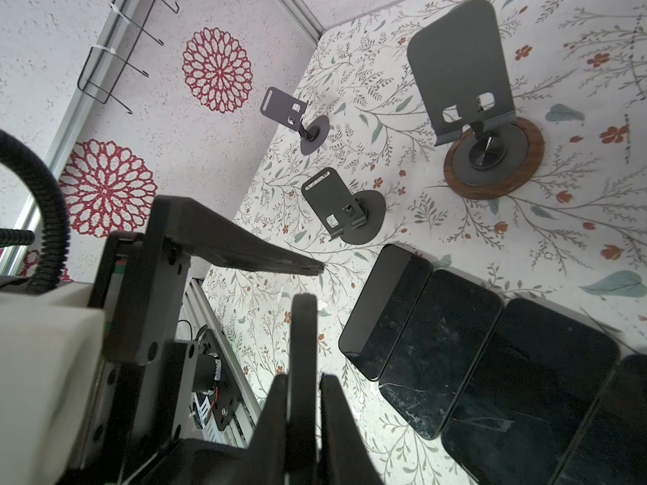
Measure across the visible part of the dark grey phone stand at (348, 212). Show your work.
Real size: about 12.3 cm
Edges: (301, 188), (380, 228)
Size in the image = sqrt((380 - 301)^2 + (228 - 188)^2) = 89 px
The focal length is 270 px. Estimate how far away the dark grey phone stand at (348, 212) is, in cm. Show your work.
Depth = focal length * real size / size in the image = 270 * 12.3 / 89 = 37.3 cm
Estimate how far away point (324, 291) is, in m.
0.417
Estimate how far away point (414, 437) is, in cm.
27.0
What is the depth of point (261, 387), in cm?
44.8
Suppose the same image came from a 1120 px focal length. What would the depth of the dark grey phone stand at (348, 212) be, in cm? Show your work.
Depth = focal length * real size / size in the image = 1120 * 12.3 / 89 = 154.8 cm
